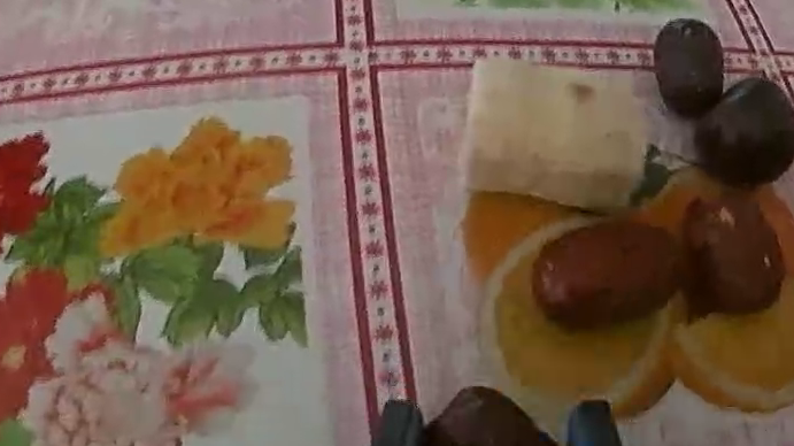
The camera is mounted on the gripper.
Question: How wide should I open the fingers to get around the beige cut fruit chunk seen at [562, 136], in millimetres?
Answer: 37 millimetres

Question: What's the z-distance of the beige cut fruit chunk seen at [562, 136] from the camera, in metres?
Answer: 0.14 metres

